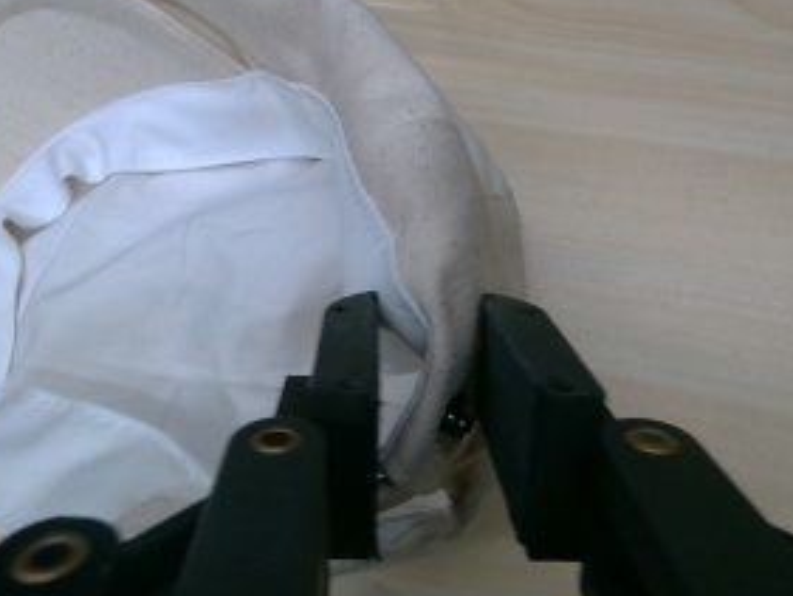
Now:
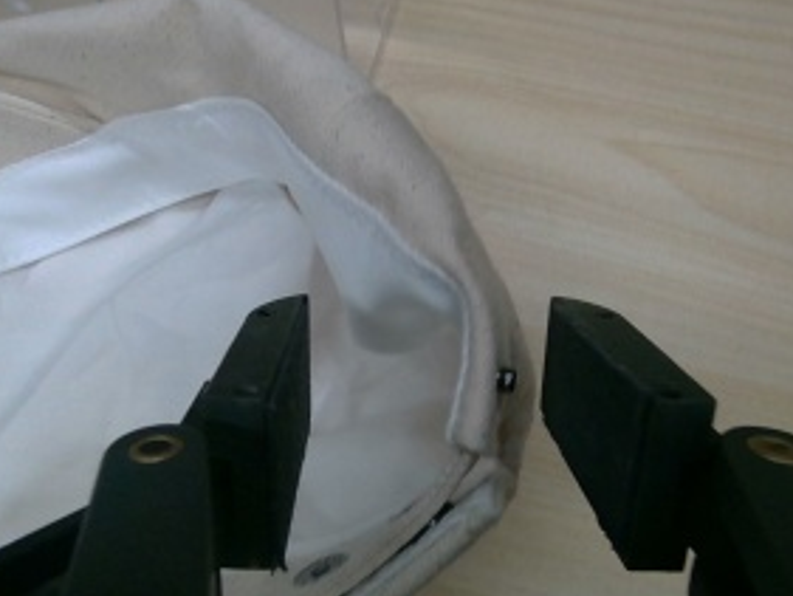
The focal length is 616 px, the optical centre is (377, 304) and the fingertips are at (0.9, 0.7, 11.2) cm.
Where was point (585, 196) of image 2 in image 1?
[656, 28]
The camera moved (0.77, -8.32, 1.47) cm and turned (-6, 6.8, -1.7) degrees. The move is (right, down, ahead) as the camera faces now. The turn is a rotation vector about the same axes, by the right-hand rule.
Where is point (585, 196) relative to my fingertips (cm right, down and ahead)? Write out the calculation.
Match in image 1: (656, 28)
Lens distortion: small
With the camera's turn undone = (656, 28) rotated by (6, -6.8, 1.7) degrees = (593, -31)
Shift in y = -31 − 196 = -227 px
Pixels from centre = -31 − 304 = -335 px
Depth = (focal length × move down − pixels from centre × move ahead) / shift = (616 × (-8.32) − (-335) × 1.47) / (-227) = (-5125.12 − (-492.45)) / (-227) = -4632.67 / (-227) = 20.4 cm
Right of the camera = (x − centre x) × depth / focal length = (585 − 377) × 20.4 / 616 = 6.9 cm
Down from the camera = (y − centre y) × depth / focal length = (196 − 304) × 20.4 / 616 = -3.6 cm
From the fingertips = (right, down, depth) − fingertips = (6.9, -3.6, 20.4) − (0.9, 0.7, 11.2) = (6.0, -4.3, 9.2) cm
Between the fingers? no
